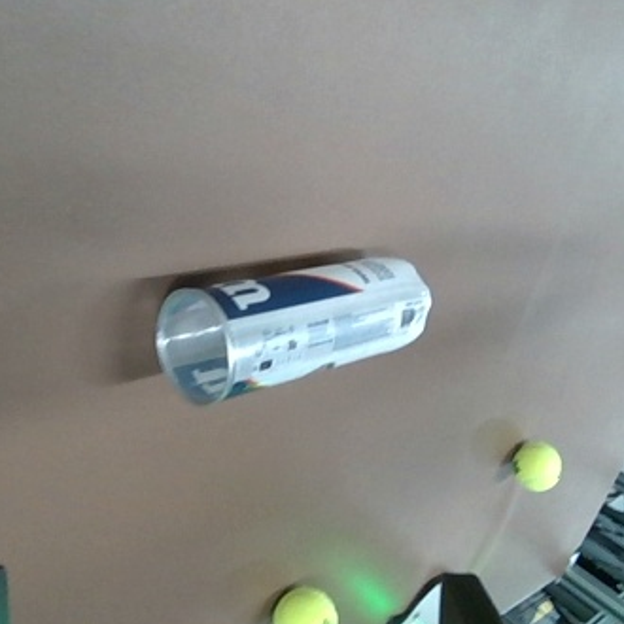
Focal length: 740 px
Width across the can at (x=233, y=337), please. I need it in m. 0.07 m
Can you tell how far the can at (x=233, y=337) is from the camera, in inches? 17 in
